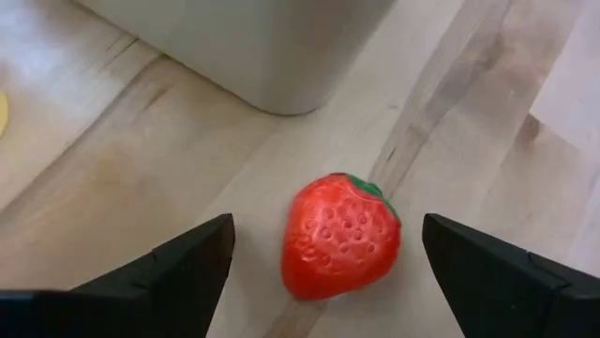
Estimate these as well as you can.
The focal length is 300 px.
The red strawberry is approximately 37 mm in width.
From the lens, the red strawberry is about 94 mm away.
